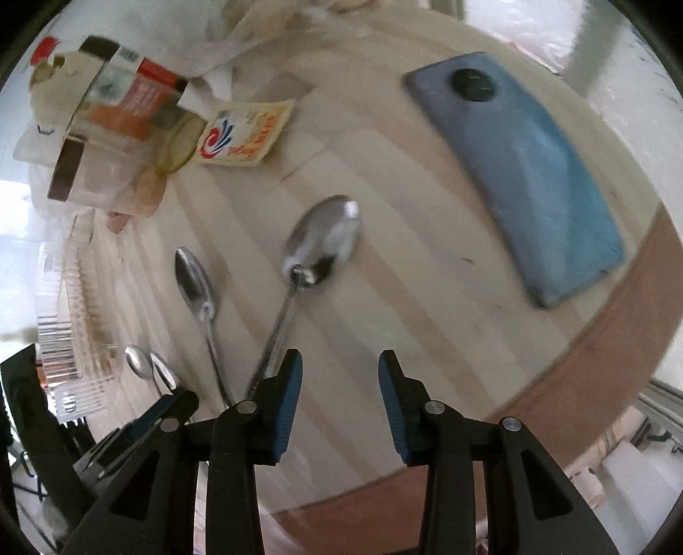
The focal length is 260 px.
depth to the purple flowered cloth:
no purple flowered cloth in view
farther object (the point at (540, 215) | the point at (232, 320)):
the point at (232, 320)
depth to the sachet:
6.3 inches
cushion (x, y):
no cushion in this image
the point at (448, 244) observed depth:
4.8 inches
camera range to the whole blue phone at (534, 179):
3.9 inches
